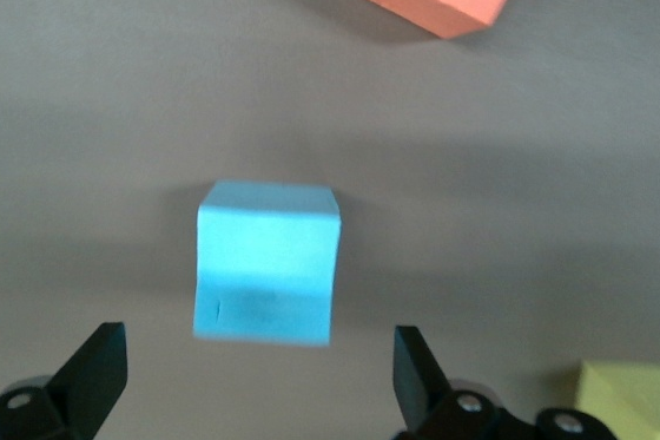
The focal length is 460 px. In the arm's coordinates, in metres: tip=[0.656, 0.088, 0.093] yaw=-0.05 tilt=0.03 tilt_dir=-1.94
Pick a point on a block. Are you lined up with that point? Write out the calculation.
Block: at (265, 262)
Spot straight below the gripper: (269, 290)
Gap right in the image: about -0.002 m
Gap up in the image: about 0.013 m
Image right, in the arm's axes = (cos(yaw), sin(yaw)) = (cos(-0.05), sin(-0.05)) = (0.999, -0.050)
Image up, in the arm's axes = (-sin(yaw), cos(yaw)) = (0.050, 0.999)
Move = gap right * image right + gap up * image up = -0.002 * (0.999, -0.050) + 0.013 * (0.050, 0.999) = (-0.001, 0.013) m
Goal = tip + move = (0.656, 0.088) + (-0.001, 0.013) = (0.655, 0.101) m
Distance to move = sqrt((-0.001)^2 + 0.013^2) = 0.013 m
Lined up (within 0.02 m)? 0.013 < 0.02, so yes
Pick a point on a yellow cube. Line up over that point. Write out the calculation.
Yellow cube: at (621, 404)
Spot straight below the gripper: (269, 290)
Gap right in the image: about 0.188 m
Gap up in the image: about -0.083 m
Image right, in the arm's axes = (cos(yaw), sin(yaw)) = (cos(-0.05), sin(-0.05)) = (0.999, -0.050)
Image up, in the arm's axes = (-sin(yaw), cos(yaw)) = (0.050, 0.999)
Move = gap right * image right + gap up * image up = 0.188 * (0.999, -0.050) + (-0.083) * (0.050, 0.999) = (0.184, -0.092) m
Goal = tip + move = (0.656, 0.088) + (0.184, -0.092) = (0.840, -0.004) m
Distance to move = sqrt(0.184^2 + (-0.092)^2) = 0.206 m
Lined up before moving (within 0.02 m)? 0.206 >= 0.02, so no
